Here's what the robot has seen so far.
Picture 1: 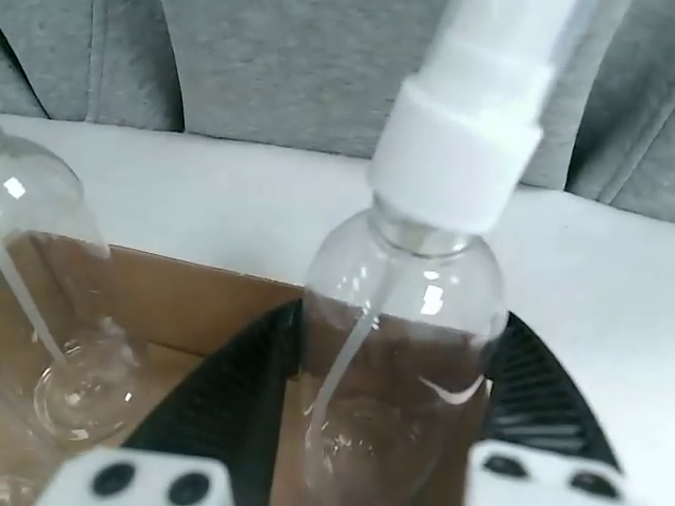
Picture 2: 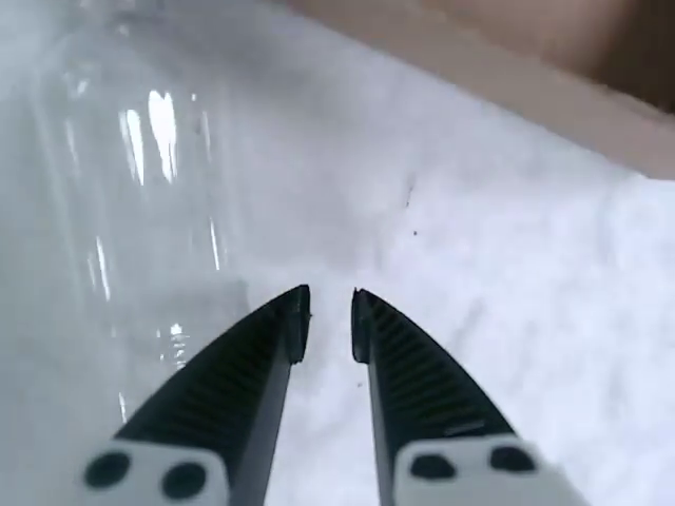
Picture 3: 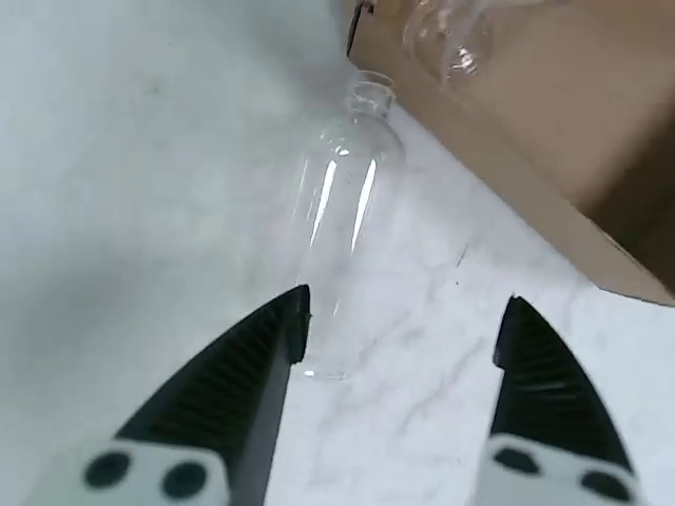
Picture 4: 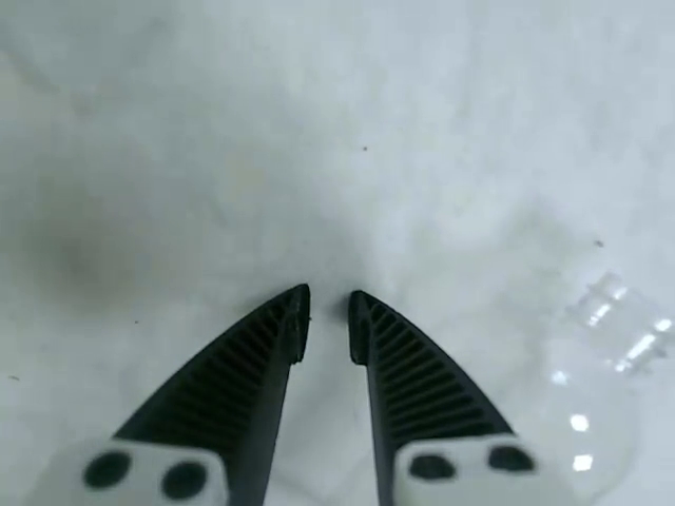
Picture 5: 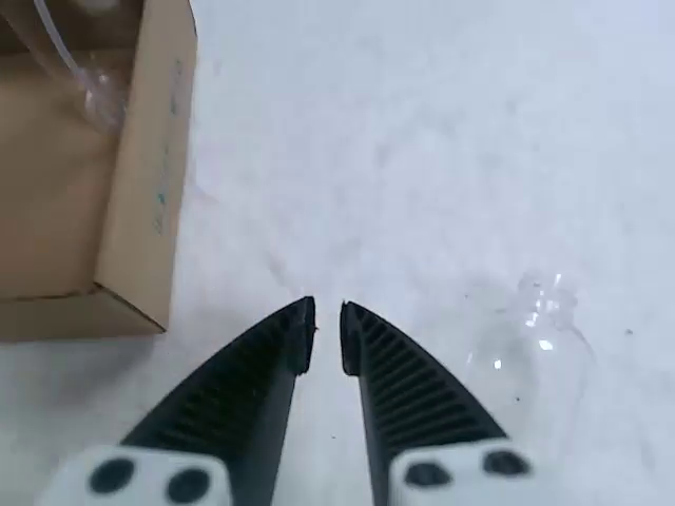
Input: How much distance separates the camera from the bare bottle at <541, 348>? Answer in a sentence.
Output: The camera is 19.3 cm from the bare bottle at <541, 348>.
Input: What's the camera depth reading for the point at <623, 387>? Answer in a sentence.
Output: Its depth is about 18.6 cm.
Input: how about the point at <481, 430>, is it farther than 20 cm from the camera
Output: no
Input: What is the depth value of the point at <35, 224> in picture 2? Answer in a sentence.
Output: It's about 15.5 cm away.
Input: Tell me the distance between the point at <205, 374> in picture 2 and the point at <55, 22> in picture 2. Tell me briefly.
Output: About 11.8 cm.
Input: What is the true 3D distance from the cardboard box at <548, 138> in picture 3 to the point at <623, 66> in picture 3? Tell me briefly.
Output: Roughly 4.9 cm.
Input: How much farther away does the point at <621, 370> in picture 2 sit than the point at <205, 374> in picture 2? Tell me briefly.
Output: Approximately 5.8 cm.
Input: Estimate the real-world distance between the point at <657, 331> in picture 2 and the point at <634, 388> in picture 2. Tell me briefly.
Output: About 2.0 cm, straight-line.
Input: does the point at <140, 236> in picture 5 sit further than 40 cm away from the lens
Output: no
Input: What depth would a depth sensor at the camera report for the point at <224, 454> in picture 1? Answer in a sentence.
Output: It's about 8.1 cm away.
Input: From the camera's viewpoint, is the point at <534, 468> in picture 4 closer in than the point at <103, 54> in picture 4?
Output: yes
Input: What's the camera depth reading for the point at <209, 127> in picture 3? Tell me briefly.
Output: Close to 22.6 cm.
